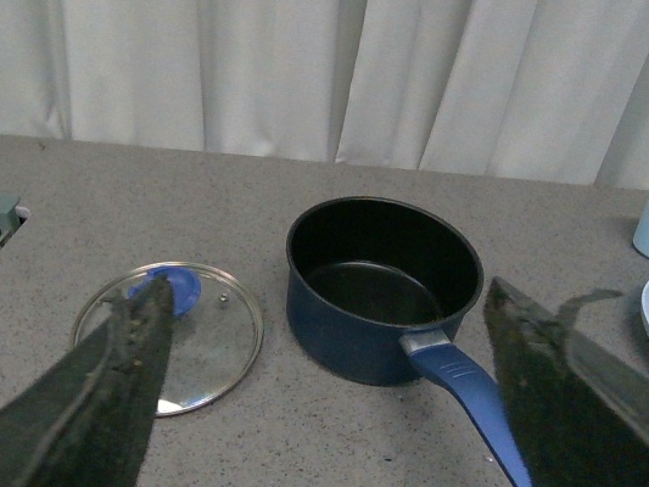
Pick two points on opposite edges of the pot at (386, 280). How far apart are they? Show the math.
Real size ≈ 13.7 cm
Edge pixels: (392, 384), (475, 252)
Apparent size = √((475 − 392)² + (384 − 252)²) = 156 px
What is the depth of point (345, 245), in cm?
51.6
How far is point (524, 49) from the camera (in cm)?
62.5
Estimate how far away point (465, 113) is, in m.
0.66
